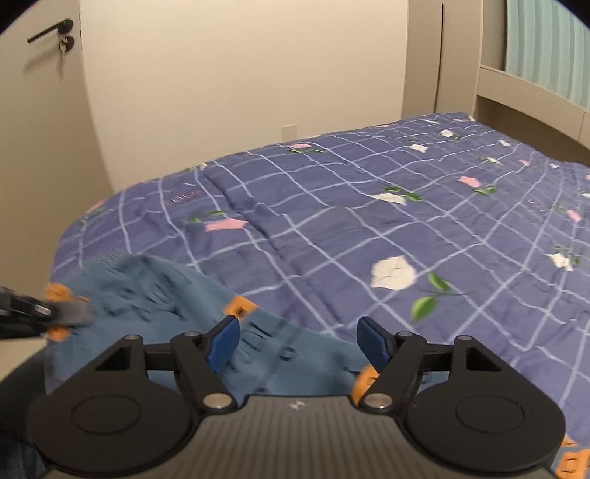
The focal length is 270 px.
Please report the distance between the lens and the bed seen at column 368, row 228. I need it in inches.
11.9 inches.
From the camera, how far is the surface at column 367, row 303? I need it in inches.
8.8 inches.
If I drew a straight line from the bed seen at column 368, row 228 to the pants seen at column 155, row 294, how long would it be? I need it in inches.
9.2 inches.
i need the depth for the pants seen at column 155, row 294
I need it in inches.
8.8 inches.
